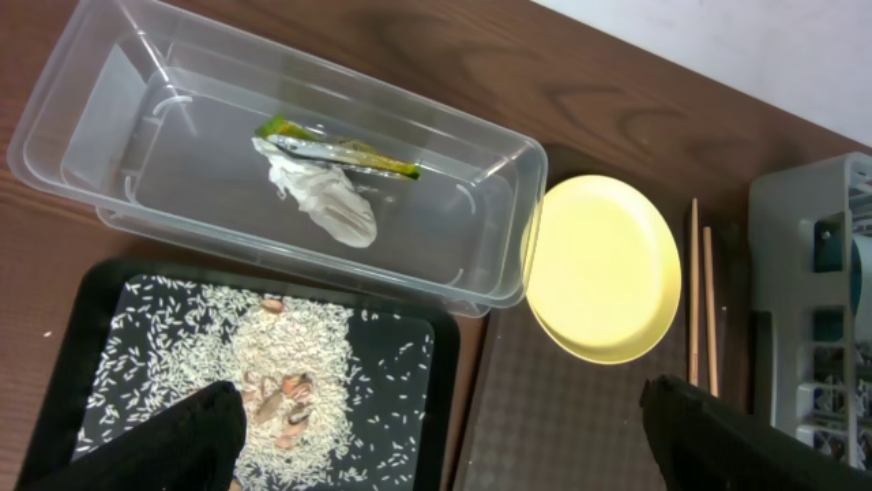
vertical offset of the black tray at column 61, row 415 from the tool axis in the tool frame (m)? down: 0.163
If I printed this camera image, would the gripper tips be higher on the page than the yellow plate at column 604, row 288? no
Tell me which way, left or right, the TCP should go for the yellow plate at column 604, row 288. right
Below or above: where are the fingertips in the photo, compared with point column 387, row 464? above
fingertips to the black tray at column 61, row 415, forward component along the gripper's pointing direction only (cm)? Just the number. 14.6
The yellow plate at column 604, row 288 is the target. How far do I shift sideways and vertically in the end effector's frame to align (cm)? right: 16.8, down: 16.5
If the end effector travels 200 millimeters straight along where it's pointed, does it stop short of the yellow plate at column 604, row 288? yes
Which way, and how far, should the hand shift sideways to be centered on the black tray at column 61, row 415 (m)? left: 0.257
